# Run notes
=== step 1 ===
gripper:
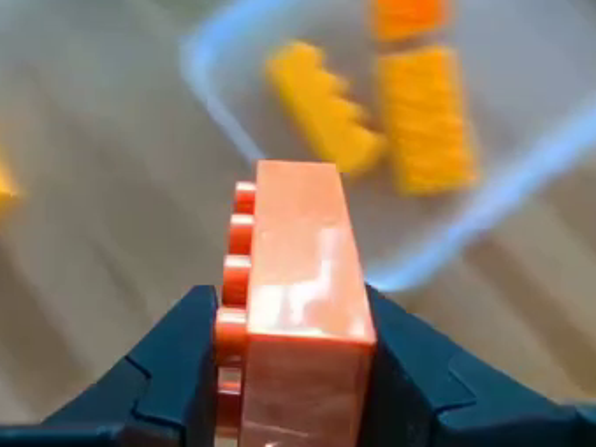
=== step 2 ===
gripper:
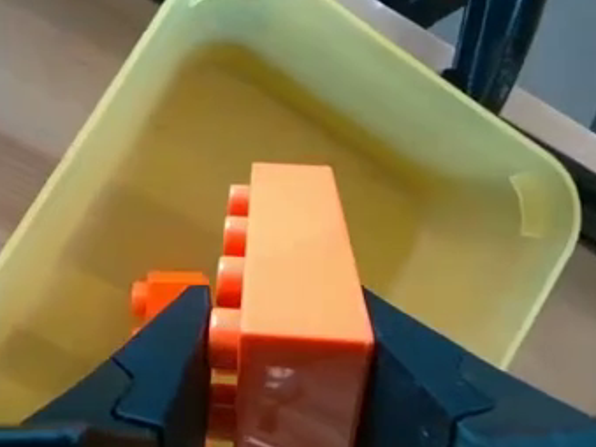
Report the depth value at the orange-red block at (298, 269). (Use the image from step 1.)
Estimated at 94 millimetres.
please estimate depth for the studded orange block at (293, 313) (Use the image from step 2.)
Roughly 85 millimetres.
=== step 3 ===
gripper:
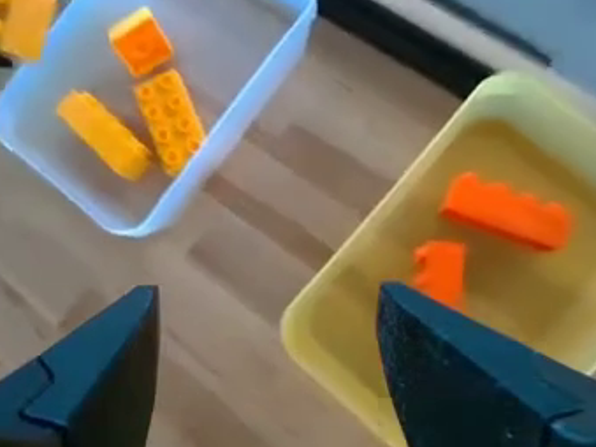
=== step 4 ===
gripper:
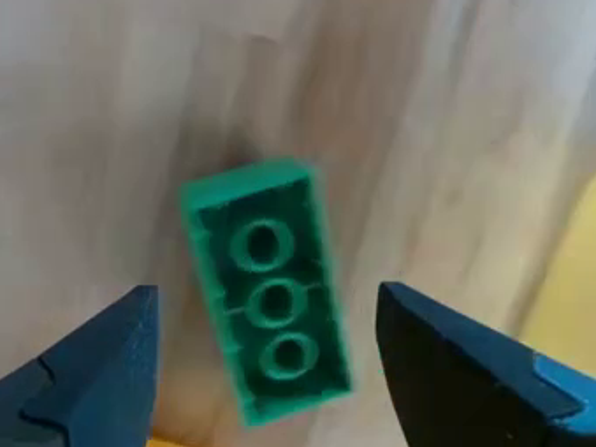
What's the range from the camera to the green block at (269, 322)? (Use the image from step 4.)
144 millimetres.
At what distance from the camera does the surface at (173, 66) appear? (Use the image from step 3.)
About 390 millimetres.
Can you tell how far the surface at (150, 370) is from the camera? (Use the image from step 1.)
The surface at (150, 370) sits about 69 millimetres away.
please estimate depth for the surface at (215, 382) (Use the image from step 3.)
The depth is 362 millimetres.
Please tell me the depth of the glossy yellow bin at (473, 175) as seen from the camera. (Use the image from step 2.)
The depth is 192 millimetres.
